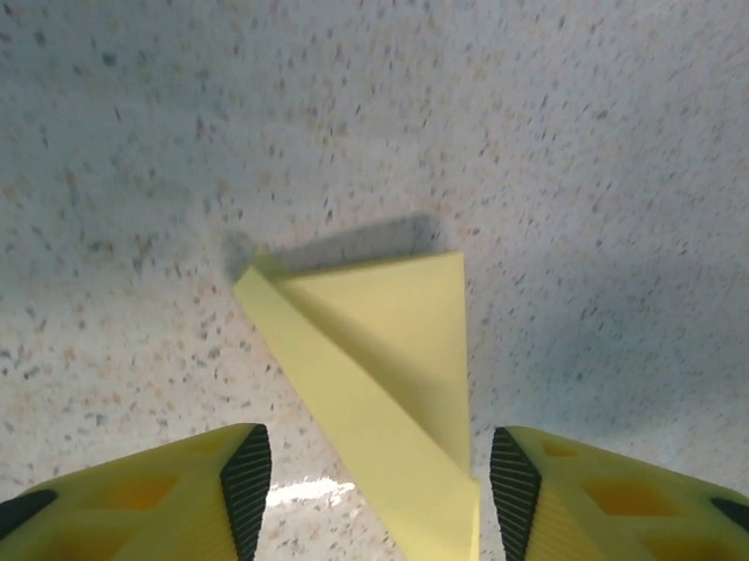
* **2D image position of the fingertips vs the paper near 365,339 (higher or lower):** lower
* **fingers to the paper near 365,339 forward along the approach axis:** 6.6 cm
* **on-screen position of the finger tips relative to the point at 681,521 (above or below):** above
